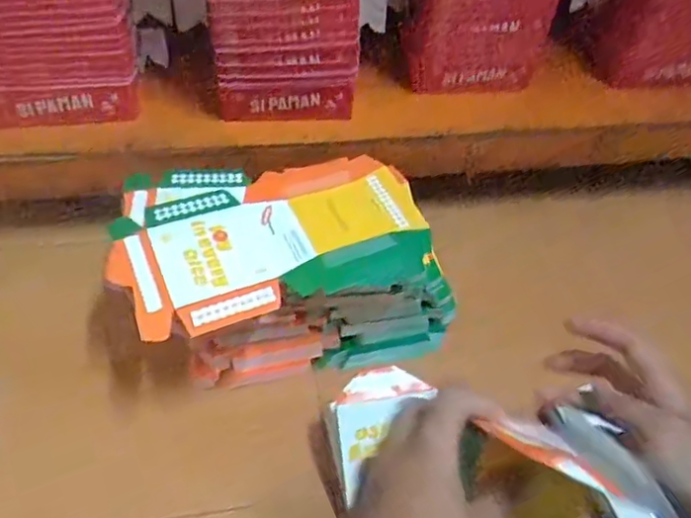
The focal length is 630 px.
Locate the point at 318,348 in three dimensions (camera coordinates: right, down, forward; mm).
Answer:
(-33, 110, 775)

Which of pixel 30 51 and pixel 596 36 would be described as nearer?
pixel 30 51

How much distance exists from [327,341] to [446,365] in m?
0.345

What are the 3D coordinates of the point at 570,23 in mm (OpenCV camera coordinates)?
(366, -383, 1022)

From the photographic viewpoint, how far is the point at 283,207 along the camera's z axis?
0.724m

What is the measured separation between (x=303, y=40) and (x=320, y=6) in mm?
48

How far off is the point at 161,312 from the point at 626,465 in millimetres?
428

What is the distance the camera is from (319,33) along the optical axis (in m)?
0.780

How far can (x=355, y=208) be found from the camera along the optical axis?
72.9 cm

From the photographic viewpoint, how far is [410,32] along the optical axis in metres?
0.888

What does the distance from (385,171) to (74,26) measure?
403mm

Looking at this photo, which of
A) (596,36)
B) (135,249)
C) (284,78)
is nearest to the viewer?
(135,249)

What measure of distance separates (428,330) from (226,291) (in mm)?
286

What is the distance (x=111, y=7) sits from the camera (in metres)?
0.738

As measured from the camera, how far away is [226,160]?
0.794m

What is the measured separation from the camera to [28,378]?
2.868 feet

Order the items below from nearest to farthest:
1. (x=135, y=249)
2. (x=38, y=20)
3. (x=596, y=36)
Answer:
(x=135, y=249), (x=38, y=20), (x=596, y=36)

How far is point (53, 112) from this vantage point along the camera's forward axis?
80.7 centimetres

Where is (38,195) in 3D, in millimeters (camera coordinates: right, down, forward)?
(-423, -88, 866)

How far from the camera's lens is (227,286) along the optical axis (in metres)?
0.647

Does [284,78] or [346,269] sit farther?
[284,78]

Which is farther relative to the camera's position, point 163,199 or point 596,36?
point 596,36

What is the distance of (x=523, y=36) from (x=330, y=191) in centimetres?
38.1
